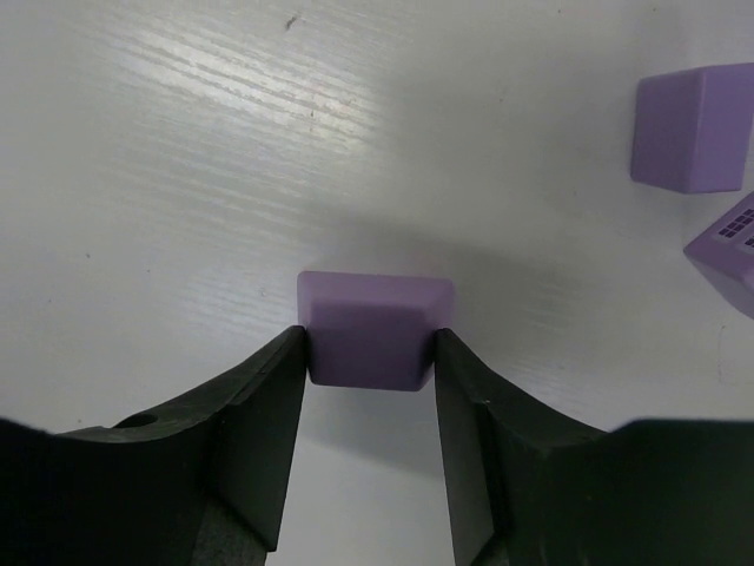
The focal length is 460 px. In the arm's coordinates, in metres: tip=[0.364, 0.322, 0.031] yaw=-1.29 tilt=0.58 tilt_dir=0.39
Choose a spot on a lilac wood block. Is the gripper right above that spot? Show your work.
Lilac wood block: at (375, 313)
Where the gripper would land: (369, 339)
Offset right in the image ≈ 0.002 m
Offset up in the image ≈ 0.012 m
Image right, in the arm's axes = (cos(yaw), sin(yaw)) = (cos(-1.29), sin(-1.29)) = (0.277, -0.961)
Image up, in the arm's axes = (-sin(yaw), cos(yaw)) = (0.961, 0.277)
Move = offset right × image right + offset up × image up = 0.002 × (0.277, -0.961) + 0.012 × (0.961, 0.277) = (0.012, 0.001) m
New position = tip + move = (0.364, 0.322) + (0.012, 0.001) = (0.376, 0.323) m
Distance to move = √(0.012² + 0.001²) = 0.012 m
Lined up (within 0.02 m)? 0.012 < 0.02, so yes
